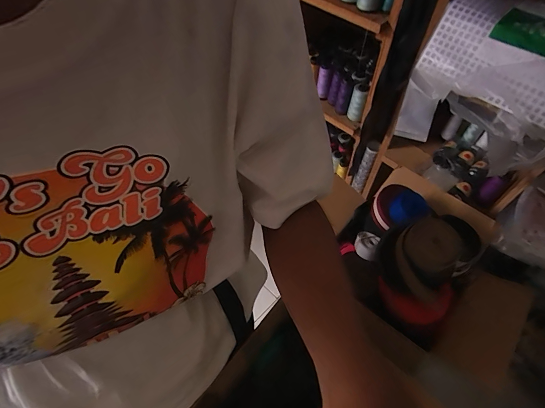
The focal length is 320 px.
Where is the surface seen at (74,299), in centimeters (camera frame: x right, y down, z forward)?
(-13.2, 6.4, 22.5)

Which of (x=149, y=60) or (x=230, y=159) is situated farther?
(x=230, y=159)

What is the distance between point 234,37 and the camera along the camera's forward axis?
22.2cm

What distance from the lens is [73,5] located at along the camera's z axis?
0.156m

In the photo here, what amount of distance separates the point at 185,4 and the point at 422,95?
58.3 cm

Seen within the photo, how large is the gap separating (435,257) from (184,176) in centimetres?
43.6

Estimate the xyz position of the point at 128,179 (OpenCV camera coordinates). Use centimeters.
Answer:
(-9.5, -1.6, 21.8)

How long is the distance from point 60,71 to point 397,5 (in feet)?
2.410

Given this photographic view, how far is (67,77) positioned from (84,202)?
7.8 centimetres

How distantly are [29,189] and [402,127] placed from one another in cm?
69.4

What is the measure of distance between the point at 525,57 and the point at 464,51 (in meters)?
0.102

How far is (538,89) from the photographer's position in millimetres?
527

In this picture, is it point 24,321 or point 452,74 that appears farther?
point 452,74

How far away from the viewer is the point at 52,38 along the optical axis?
154 mm

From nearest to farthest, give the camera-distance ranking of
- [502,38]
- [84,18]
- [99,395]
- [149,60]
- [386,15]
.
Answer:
[84,18] → [149,60] → [99,395] → [502,38] → [386,15]

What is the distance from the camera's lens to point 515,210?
0.717 meters

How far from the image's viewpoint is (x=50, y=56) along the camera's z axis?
0.156 m

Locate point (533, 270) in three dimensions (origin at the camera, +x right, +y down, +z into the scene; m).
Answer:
(0.641, 0.164, 0.732)

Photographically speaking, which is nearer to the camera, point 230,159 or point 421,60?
point 230,159

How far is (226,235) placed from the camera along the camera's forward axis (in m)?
0.312

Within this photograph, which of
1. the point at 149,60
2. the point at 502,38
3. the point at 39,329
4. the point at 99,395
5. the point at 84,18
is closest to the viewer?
the point at 84,18

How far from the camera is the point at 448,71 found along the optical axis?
0.603 metres

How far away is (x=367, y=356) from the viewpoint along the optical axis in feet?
0.582
